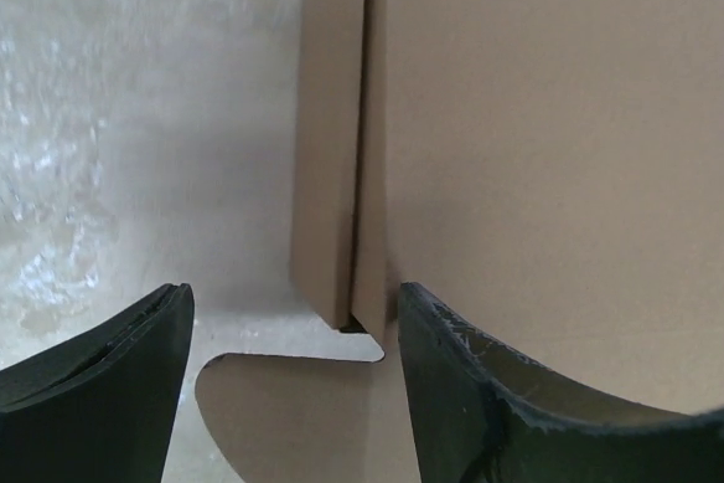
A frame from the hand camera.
| the cardboard located at (595, 168) forward separation from the jaw tips along the gripper's axis | 2.4 in |
| required lateral move for the cardboard located at (595, 168) | right |
